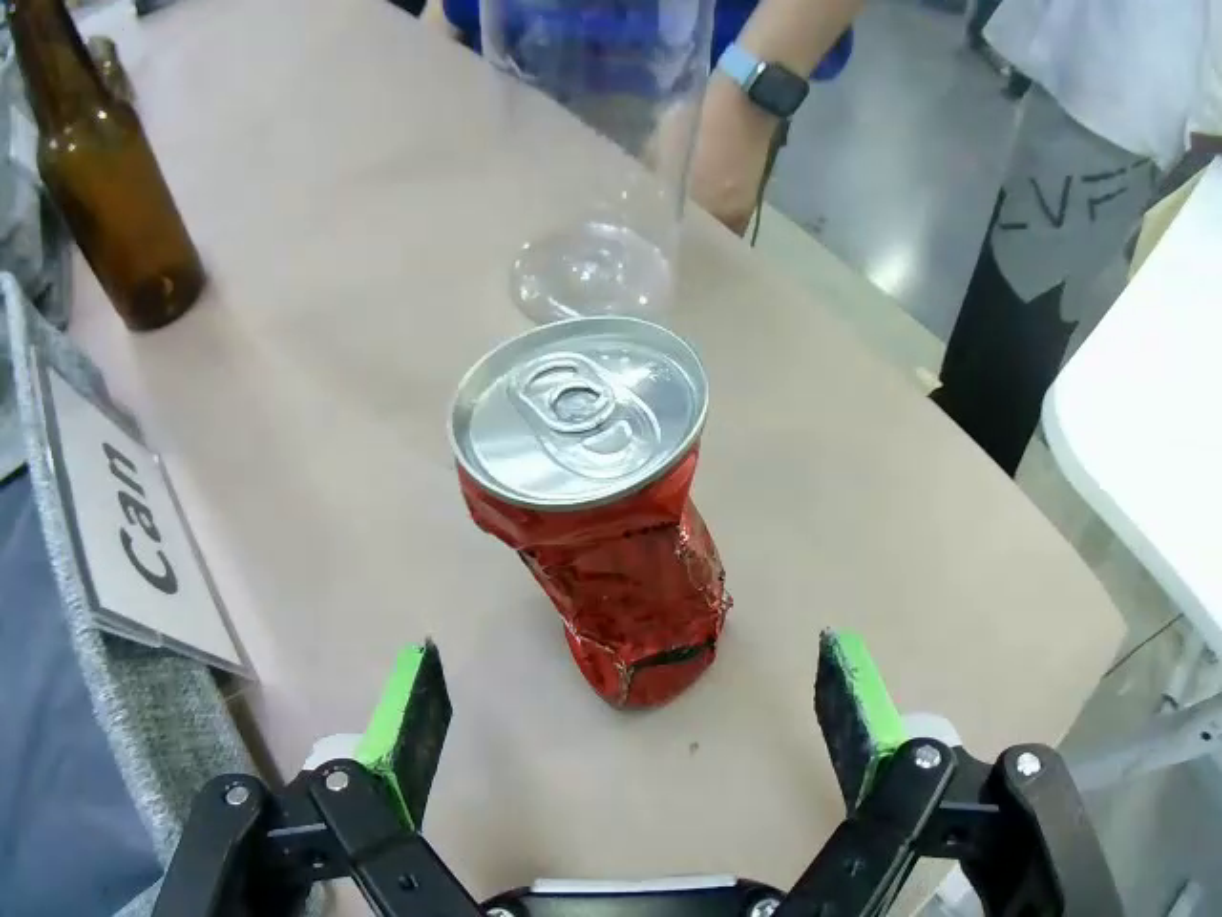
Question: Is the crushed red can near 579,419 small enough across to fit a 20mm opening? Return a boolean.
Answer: False

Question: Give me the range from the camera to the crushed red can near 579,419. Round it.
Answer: 5in

